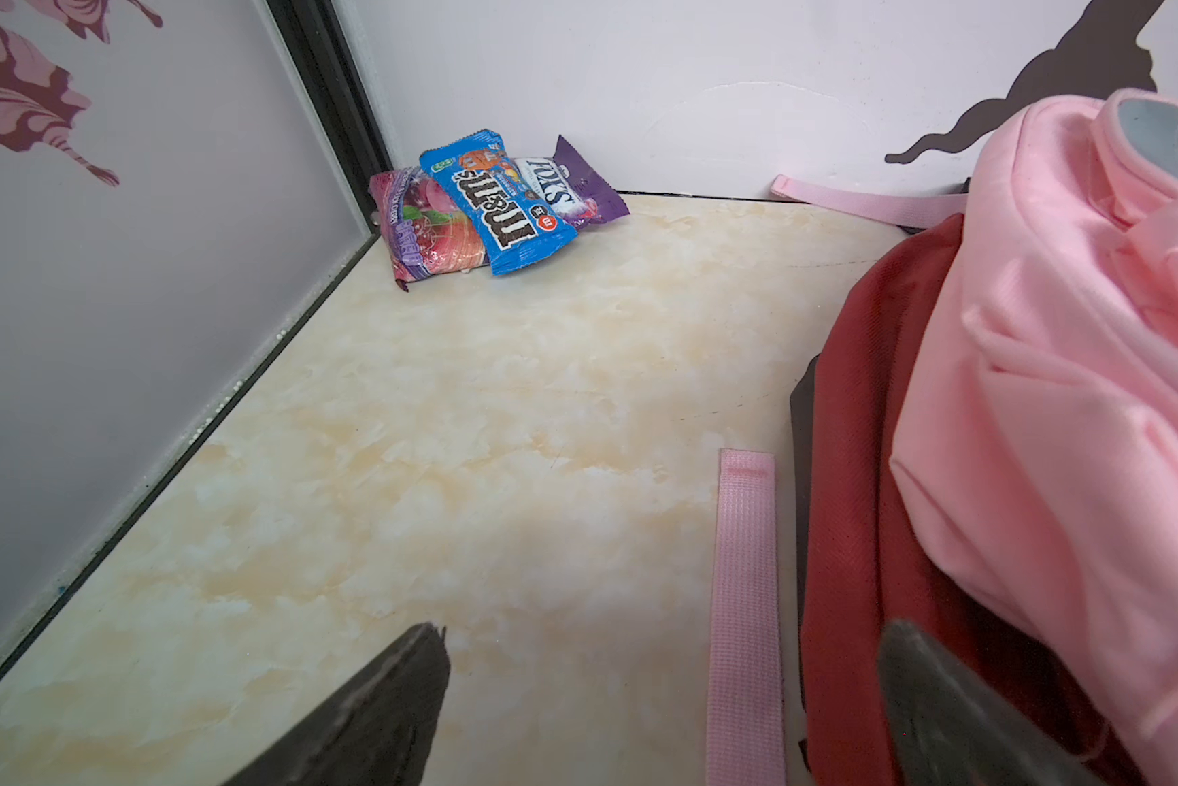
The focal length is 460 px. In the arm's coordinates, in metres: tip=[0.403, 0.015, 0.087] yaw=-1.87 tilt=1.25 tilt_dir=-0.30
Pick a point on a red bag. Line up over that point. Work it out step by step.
Red bag: at (869, 496)
Going straight down, the gripper lands at: (650, 739)
Gap right in the image ≈ 0.070 m
Gap up in the image ≈ 0.052 m
Image right, in the arm's axes = (cos(yaw), sin(yaw)) = (cos(-1.87), sin(-1.87)) = (-0.295, -0.956)
Image up, in the arm's axes = (-sin(yaw), cos(yaw)) = (0.956, -0.295)
Move = gap right × image right + gap up × image up = 0.070 × (-0.295, -0.956) + 0.052 × (0.956, -0.295) = (0.029, -0.082) m
New position = tip + move = (0.403, 0.015) + (0.029, -0.082) = (0.432, -0.067) m
Distance to move = √(0.029² + (-0.082)²) = 0.087 m
Lined up already (within 0.02 m)? 0.087 ≥ 0.02, so no
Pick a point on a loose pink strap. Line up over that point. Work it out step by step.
Loose pink strap: at (744, 621)
Going straight down, the gripper lands at: (650, 739)
Gap right in the image ≈ 0.035 m
Gap up in the image ≈ 0.035 m
Image right, in the arm's axes = (cos(yaw), sin(yaw)) = (cos(-1.87), sin(-1.87)) = (-0.295, -0.956)
Image up, in the arm's axes = (-sin(yaw), cos(yaw)) = (0.956, -0.295)
Move = gap right × image right + gap up × image up = 0.035 × (-0.295, -0.956) + 0.035 × (0.956, -0.295) = (0.023, -0.044) m
New position = tip + move = (0.403, 0.015) + (0.023, -0.044) = (0.426, -0.029) m
Distance to move = √(0.023² + (-0.044)²) = 0.050 m
Lined up already (within 0.02 m)? 0.050 ≥ 0.02, so no
